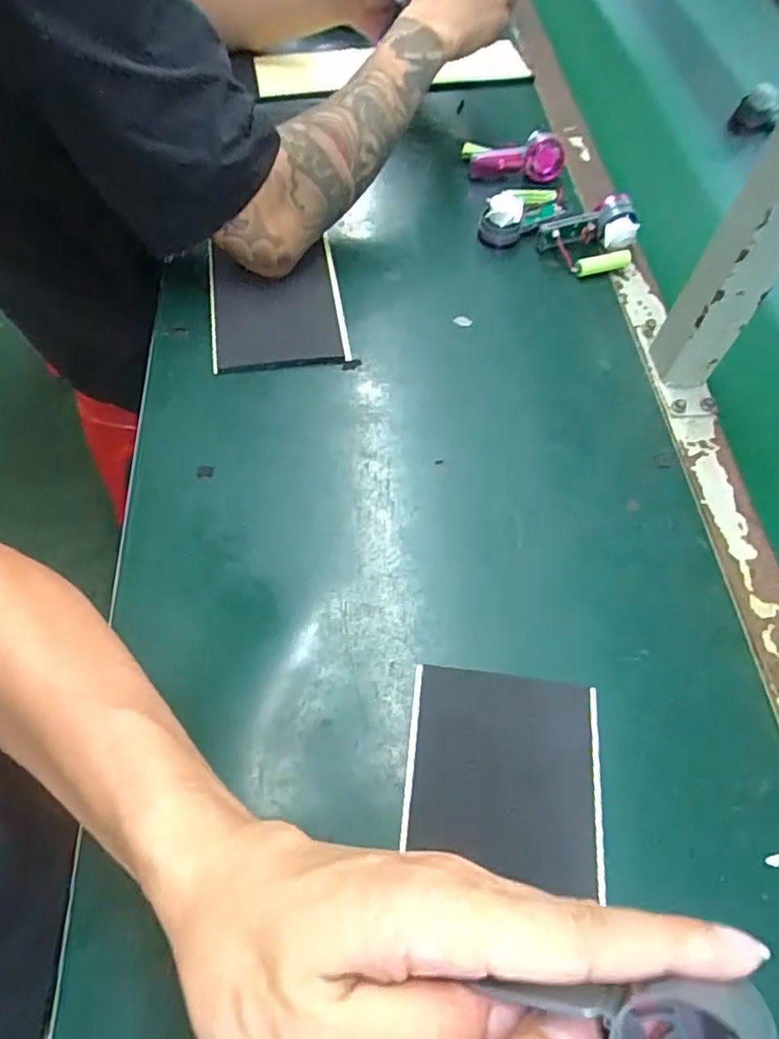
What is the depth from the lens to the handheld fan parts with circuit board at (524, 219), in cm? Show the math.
Opposite edges: (479, 240), (555, 190)
Real span parallel to the image plane ≈ 8.5 cm
Span in pixels = √((555 − 479)² + (240 − 190)²) = 91 px
Focal length ≈ 620 px
Depth = focal length × real span / span in pixels = 620 × 8.5 / 91 = 57.9 cm
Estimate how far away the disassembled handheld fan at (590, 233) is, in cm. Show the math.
Opposite edges: (537, 249), (635, 210)
Real span parallel to the image plane ≈ 9.4 cm
Span in pixels = √((635 − 537)² + (249 − 210)²) = 105 px
Depth = focal length × real span / span in pixels = 620 × 9.4 / 105 = 55.5 cm
